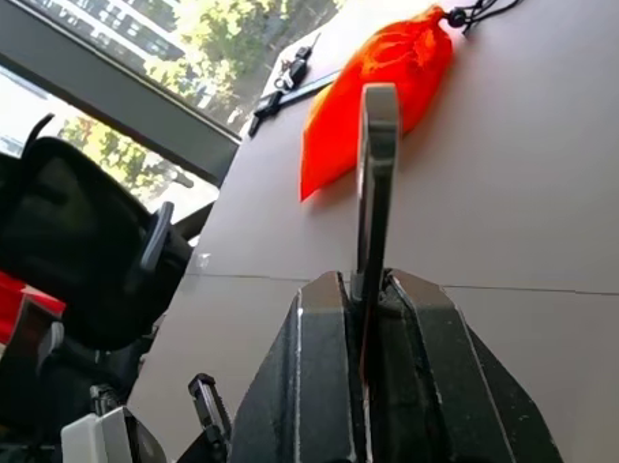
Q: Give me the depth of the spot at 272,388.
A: 6.6 cm
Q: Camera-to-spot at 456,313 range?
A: 7.4 cm
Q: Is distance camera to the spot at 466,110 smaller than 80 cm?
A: yep
